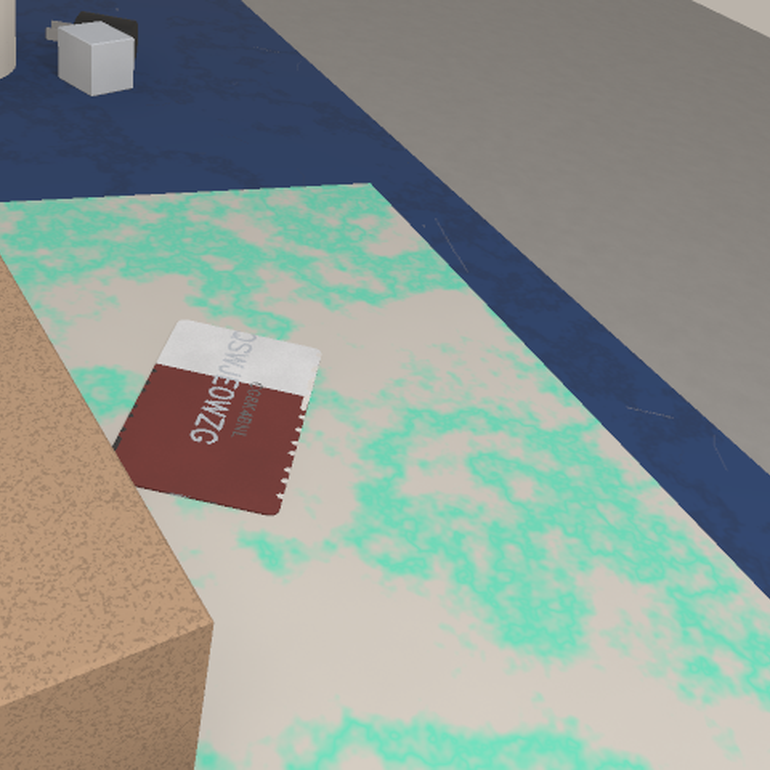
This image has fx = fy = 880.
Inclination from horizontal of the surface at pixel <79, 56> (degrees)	90
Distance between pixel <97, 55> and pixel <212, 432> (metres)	0.269
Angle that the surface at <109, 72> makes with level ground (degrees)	90
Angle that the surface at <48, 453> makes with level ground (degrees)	0
